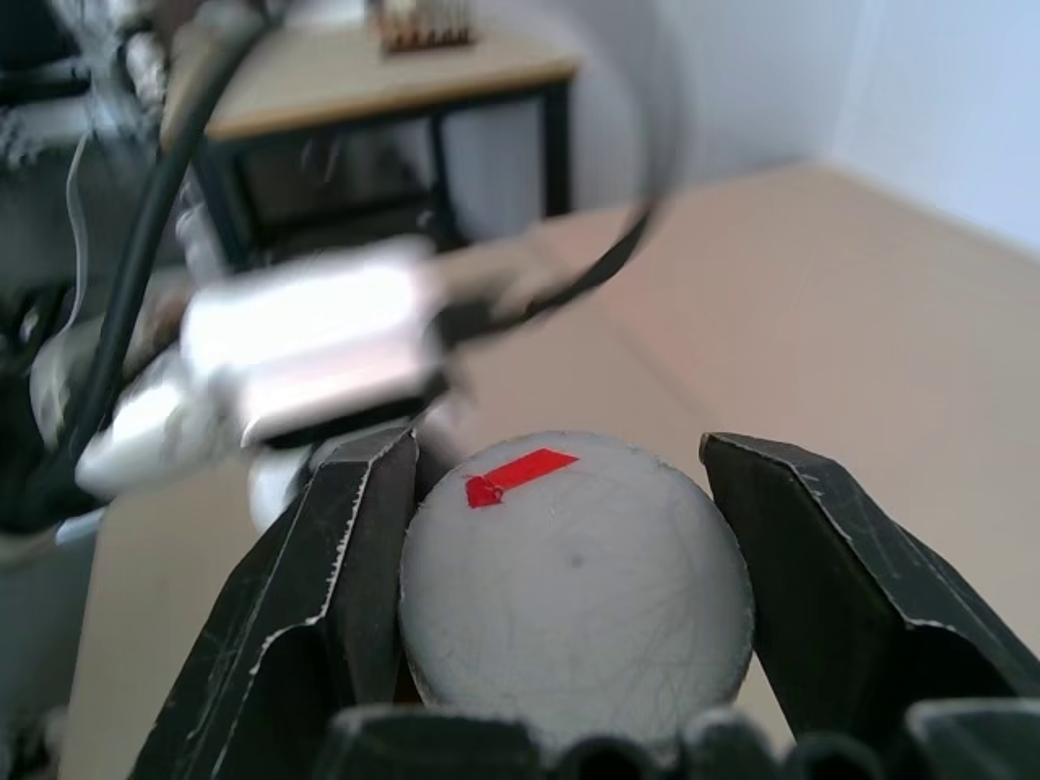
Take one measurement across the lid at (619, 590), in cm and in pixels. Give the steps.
Physical size ≈ 4.4 cm
Opposite edges: (400, 590), (751, 590)
Size in the image = 751 − 400 = 351 px
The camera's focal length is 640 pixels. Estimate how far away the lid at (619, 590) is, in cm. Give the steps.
Depth = focal length × physical size / size in the image = 640 × 4.4 / 351 = 8.0 cm
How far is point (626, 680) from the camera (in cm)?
7.1
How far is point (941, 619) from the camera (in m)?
0.06
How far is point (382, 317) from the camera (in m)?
0.13
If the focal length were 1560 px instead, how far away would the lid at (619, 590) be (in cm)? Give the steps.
Depth = focal length × physical size / size in the image = 1560 × 4.4 / 351 = 19.6 cm
